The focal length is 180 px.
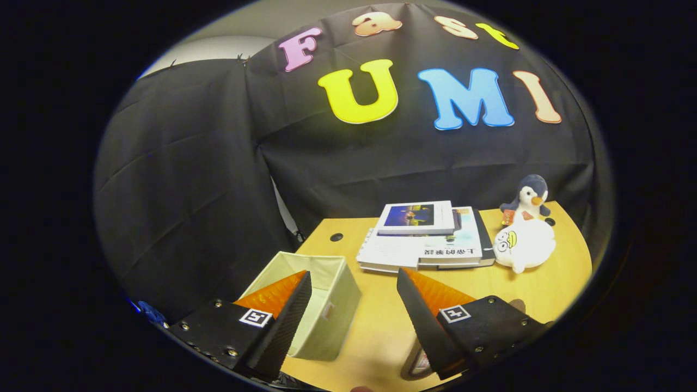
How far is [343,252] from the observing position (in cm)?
60.5

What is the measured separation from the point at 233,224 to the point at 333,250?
1.793 ft

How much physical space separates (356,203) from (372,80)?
0.655m

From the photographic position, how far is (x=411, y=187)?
0.735 metres

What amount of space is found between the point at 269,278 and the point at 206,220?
0.558 meters

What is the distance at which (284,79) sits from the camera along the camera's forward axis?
64.2cm

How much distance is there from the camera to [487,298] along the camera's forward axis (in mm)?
67

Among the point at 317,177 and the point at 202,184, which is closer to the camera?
the point at 202,184

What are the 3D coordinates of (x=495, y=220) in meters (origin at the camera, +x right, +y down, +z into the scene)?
(0.509, 0.073, 0.495)

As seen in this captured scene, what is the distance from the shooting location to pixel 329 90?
62.5cm

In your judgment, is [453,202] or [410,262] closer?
[410,262]

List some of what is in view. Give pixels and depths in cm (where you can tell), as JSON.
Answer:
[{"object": "white plush", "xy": [524, 242]}, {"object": "wooden table", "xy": [544, 294]}, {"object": "shoe", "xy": [416, 363]}, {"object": "penguin plush", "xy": [529, 197]}, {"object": "cream fabric storage box", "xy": [326, 305], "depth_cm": 24.7}]

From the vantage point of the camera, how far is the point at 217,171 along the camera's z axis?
2.152 ft

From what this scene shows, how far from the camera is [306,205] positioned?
3.228 ft

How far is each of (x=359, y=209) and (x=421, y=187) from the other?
32.6 centimetres

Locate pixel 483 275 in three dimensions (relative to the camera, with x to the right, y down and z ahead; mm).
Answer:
(326, 209, 328)

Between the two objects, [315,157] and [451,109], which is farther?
[315,157]

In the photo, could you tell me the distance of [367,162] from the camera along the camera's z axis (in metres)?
0.753
